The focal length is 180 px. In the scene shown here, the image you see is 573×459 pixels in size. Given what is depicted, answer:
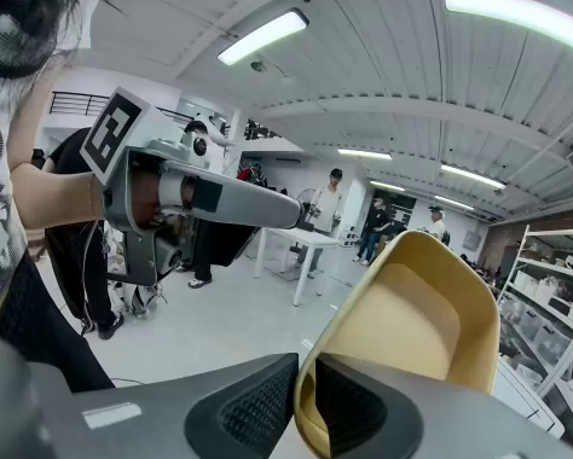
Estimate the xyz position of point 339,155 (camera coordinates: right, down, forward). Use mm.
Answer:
(1617, -2412, 5603)

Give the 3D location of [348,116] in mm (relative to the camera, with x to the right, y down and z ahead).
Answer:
(1115, -2191, 3174)

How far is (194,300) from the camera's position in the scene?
5.421 ft

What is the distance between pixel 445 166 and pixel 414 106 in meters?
1.430

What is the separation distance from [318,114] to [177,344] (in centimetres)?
419.2

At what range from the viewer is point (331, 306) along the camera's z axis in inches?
82.93

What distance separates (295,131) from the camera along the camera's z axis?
467.9cm

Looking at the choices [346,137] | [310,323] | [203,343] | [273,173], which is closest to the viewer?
[203,343]

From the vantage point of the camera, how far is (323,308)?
6.573 feet

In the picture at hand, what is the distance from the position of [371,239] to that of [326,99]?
3319 mm

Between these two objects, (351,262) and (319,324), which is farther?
(351,262)

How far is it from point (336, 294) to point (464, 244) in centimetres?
577.6

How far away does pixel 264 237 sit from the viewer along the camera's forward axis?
2369mm

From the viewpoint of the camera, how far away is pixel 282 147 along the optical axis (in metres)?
6.275

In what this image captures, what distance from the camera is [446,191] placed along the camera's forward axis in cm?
451.5

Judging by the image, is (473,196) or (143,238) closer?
(143,238)

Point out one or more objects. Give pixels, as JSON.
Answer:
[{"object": "container", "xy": [422, 311]}]

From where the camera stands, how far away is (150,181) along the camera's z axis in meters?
0.120
